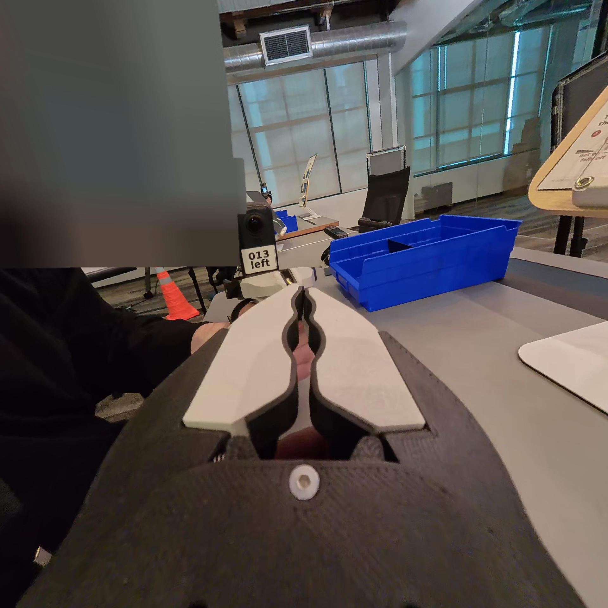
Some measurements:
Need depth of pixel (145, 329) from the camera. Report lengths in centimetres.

37.3 centimetres

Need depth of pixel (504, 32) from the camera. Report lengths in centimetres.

416.8 centimetres

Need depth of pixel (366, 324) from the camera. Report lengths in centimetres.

10.0 centimetres

